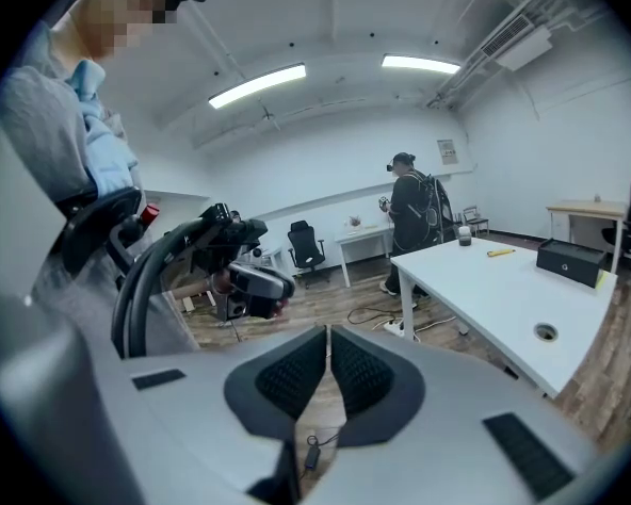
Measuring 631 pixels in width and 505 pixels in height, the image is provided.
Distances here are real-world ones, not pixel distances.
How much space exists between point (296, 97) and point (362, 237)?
8.287 feet

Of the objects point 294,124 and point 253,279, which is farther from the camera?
point 294,124

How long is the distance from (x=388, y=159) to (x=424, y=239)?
2116 mm

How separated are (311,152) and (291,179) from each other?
1.999ft

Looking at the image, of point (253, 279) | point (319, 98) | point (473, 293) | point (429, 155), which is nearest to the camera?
point (253, 279)

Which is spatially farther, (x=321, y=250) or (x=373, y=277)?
(x=321, y=250)

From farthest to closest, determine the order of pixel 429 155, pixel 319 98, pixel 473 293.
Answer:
pixel 429 155
pixel 319 98
pixel 473 293

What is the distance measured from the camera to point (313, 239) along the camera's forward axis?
291.8cm

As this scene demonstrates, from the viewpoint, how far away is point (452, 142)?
88.20 inches

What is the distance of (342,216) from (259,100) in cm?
231.8

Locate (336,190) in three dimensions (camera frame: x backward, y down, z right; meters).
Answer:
(-2.753, -1.119, 0.365)

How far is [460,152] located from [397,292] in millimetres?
3340

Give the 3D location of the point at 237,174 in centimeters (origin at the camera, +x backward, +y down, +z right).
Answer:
(-280.4, -150.1, -154.1)

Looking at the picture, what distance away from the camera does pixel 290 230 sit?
9.636ft

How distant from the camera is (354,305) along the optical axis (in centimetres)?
179.5

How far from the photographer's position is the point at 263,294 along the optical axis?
0.677 feet

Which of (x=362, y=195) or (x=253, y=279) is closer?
(x=253, y=279)

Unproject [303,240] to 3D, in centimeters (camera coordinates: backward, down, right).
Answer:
(-289.4, -22.0, -22.1)

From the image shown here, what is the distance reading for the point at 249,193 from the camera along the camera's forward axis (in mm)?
2881

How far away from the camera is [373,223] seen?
2.860m

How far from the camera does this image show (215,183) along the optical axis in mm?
2882

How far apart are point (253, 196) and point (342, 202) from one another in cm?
169.4

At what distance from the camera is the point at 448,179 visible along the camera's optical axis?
246.4 cm
